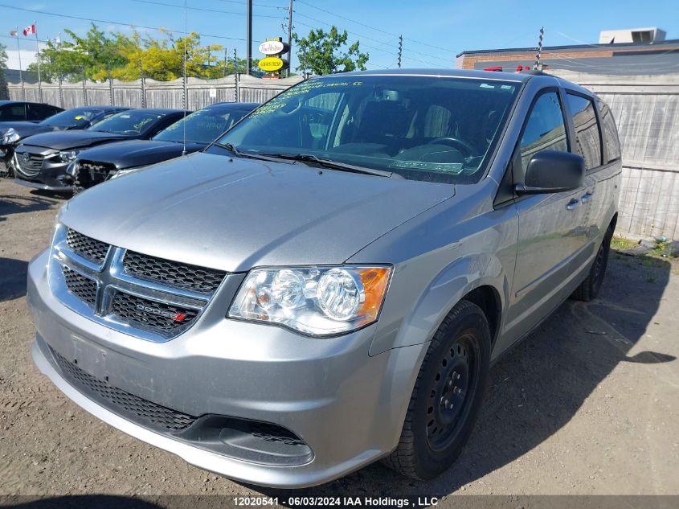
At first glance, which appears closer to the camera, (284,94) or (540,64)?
(284,94)

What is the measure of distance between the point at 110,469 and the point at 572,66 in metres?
27.5

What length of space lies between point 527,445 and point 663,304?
3520 mm

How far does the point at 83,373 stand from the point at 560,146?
3099mm

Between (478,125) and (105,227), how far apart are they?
199 cm

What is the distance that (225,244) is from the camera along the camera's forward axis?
2.02m

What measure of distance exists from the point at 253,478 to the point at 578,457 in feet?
6.09

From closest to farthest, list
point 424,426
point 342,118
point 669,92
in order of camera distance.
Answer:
point 424,426, point 342,118, point 669,92

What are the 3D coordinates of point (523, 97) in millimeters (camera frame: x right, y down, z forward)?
(1061, -904, 3113)

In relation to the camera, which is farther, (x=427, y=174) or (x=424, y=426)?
(x=427, y=174)

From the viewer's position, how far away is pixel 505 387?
3.56m

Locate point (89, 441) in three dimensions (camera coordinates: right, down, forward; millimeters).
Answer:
(-1245, 929, 2689)

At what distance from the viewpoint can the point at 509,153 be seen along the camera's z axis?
2.83 metres

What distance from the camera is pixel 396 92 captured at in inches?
131

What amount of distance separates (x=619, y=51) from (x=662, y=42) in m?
2.40

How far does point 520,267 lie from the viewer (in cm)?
293

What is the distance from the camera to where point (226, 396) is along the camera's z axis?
1893 millimetres

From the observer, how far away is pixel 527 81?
129 inches

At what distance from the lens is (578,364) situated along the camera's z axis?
3979 mm

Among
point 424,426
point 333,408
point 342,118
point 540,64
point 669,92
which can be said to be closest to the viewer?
point 333,408

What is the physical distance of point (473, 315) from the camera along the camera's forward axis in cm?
244

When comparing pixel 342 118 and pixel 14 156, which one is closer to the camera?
pixel 342 118

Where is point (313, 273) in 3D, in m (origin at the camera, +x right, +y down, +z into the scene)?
(-0.09, 0.07, 1.95)
